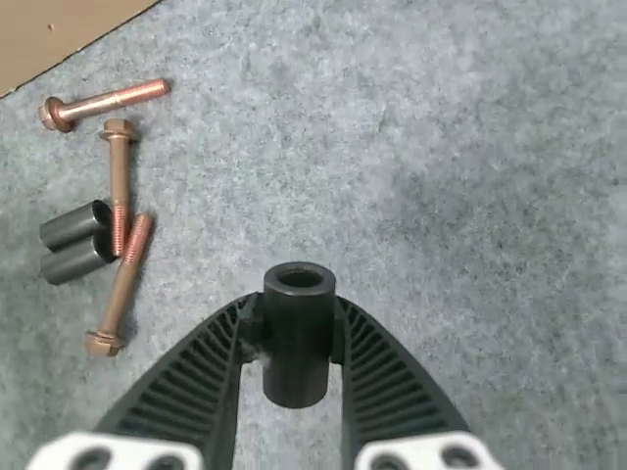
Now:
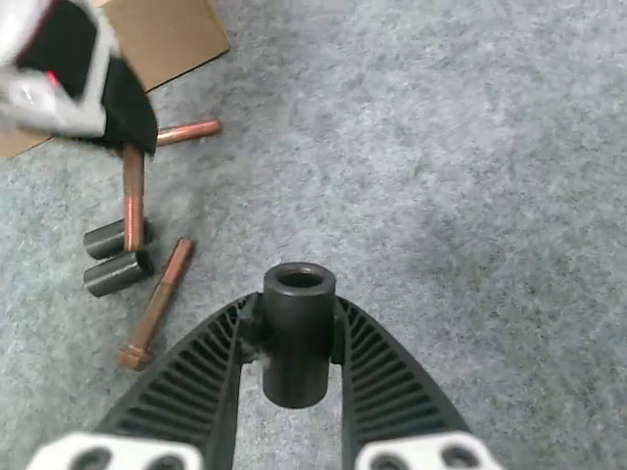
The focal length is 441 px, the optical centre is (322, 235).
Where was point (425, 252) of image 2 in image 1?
[394, 212]
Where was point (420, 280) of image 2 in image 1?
[390, 241]
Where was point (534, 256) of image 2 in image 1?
[502, 209]
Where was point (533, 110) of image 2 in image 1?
[499, 52]
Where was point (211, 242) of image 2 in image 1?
[171, 216]
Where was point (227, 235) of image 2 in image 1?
[188, 208]
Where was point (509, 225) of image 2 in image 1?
[477, 179]
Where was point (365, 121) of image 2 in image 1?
[325, 73]
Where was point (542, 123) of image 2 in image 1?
[509, 67]
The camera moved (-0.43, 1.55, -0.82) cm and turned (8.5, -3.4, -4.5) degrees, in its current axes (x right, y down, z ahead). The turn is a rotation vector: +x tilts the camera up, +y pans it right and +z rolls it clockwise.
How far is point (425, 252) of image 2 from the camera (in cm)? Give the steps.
In image 1: (394, 212)
Lens distortion: small
Without the rotation = (394, 212) rotated by (-8.5, 3.4, 4.5) degrees = (421, 285)
Disparity in y = 285 − 252 = 33 px
Pixels from centre = 285 − 235 = 50 px
Depth = (focal length × move down − pixels from centre × move ahead) / disparity = (441 × 1.55 − 50 × (-0.82)) / 33 = (683.55 − (-41)) / 33 = 724.55 / 33 = 22.0 cm
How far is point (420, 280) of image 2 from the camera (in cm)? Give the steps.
In image 1: (390, 241)
Lens distortion: small
Without the rotation = (390, 241) rotated by (-8.5, 3.4, 4.5) degrees = (415, 314)
Disparity in y = 314 − 280 = 34 px
Pixels from centre = 314 − 235 = 79 px
Depth = (focal length × move down − pixels from centre × move ahead) / disparity = (441 × 1.55 − 79 × (-0.82)) / 34 = (683.55 − (-64.78)) / 34 = 748.33 / 34 = 22.0 cm
